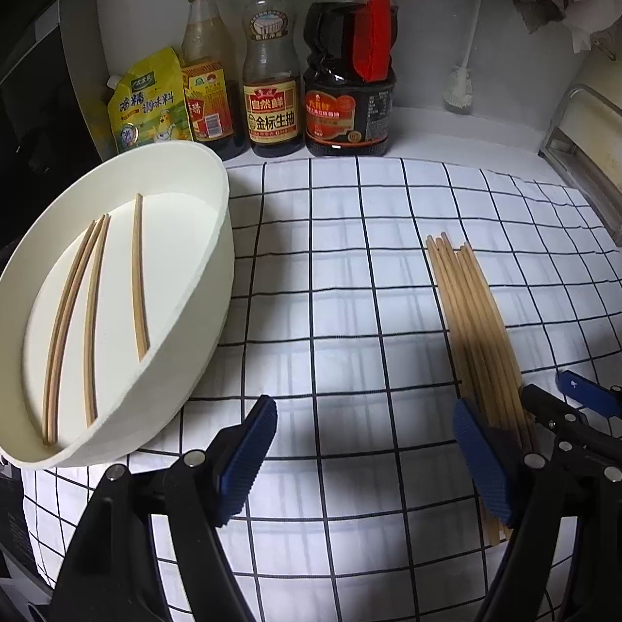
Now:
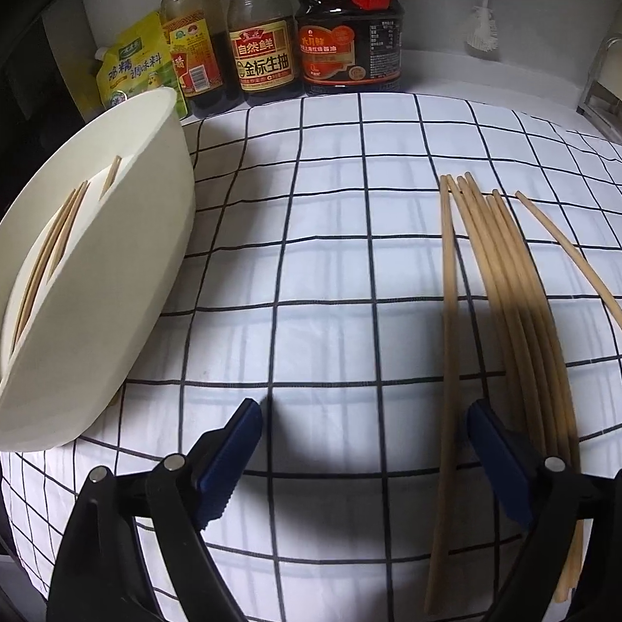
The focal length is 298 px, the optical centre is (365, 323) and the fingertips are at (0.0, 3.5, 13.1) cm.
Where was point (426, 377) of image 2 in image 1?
[420, 385]
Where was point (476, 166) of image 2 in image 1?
[449, 225]
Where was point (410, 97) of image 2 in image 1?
[398, 162]
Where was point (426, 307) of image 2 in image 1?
[416, 339]
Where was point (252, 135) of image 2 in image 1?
[268, 190]
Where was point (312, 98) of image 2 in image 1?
[318, 160]
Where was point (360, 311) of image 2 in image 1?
[372, 342]
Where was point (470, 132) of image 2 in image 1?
[445, 194]
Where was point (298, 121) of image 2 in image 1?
[307, 181]
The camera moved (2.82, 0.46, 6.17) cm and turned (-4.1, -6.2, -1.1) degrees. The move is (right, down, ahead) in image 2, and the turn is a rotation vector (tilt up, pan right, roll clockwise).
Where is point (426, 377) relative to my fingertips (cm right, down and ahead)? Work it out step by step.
In image 1: (420, 385)
Lens distortion: small
Corrected for the turn = (420, 385) rotated by (4.1, 6.2, 1.1) degrees = (452, 366)
Disparity in x = 452 - 426 = 26 px
Pixels from centre = 452 - 365 = 87 px
Depth = (focal length * move right - pixels from centre * move ahead) / disparity = (298 * 2.82 - 87 * 6.17) / 26 = (840.36 - 536.79) / 26 = 303.57 / 26 = 11.7 cm
Right of the camera = (x - centre x) * depth / focal length = (426 - 365) * 11.7 / 298 = 2.4 cm
Down from the camera = (y - centre y) * depth / focal length = (377 - 323) * 11.7 / 298 = 2.1 cm
From the fingertips = (right, down, depth) - fingertips = (2.4, 2.1, 11.7) - (0.0, 3.5, 13.1) = (2.4, -1.4, -1.4) cm
Would the fingertips close on that exact spot? maybe
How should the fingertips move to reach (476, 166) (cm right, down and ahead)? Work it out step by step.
In image 1: (449, 225)
Lens distortion: too large to triangulate
Estimated depth: about 18.1 cm
Right of the camera: about 8.0 cm
Down from the camera: about -11.3 cm
From the fingertips = (right, down, depth) - fingertips = (8.0, -11.3, 18.1) - (0.0, 3.5, 13.1) = (8.0, -14.8, 5.0) cm
Would the fingertips close on that exact spot? no
